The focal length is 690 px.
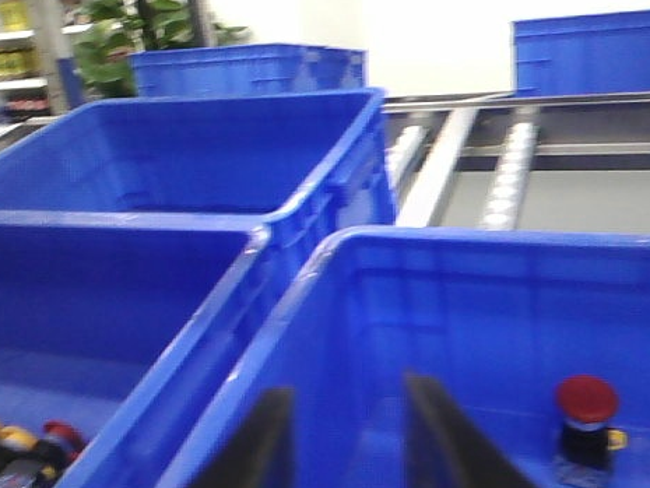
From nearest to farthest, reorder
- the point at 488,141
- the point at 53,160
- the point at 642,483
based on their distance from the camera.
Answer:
the point at 642,483, the point at 53,160, the point at 488,141

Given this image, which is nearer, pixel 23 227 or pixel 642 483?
pixel 642 483

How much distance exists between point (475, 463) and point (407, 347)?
446 mm

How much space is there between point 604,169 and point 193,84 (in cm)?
107.3

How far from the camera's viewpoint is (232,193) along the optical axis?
37.05 inches

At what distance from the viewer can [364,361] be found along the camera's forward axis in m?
0.545

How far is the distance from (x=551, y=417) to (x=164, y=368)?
0.963 ft

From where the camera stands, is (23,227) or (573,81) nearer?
(23,227)

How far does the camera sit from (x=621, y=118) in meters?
1.058

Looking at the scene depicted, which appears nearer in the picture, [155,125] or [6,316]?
[6,316]

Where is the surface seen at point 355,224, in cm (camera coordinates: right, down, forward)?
(3.2, -2.0, 70.7)

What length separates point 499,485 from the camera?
0.302 feet

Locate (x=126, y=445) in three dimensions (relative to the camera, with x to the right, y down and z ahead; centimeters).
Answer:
(-10.5, 10.6, 36.8)

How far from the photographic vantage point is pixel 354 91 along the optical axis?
0.817m

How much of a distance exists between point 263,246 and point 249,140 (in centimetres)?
40.4

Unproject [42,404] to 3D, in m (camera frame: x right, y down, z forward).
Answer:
(-0.262, 0.149, 0.648)

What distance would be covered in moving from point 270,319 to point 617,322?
9.18 inches

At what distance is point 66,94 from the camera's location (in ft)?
5.430

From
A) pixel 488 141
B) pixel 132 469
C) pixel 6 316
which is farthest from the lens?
pixel 488 141

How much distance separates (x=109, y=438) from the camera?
0.365m

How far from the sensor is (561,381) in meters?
0.504

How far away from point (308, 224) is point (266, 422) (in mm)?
488

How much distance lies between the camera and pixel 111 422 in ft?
1.230
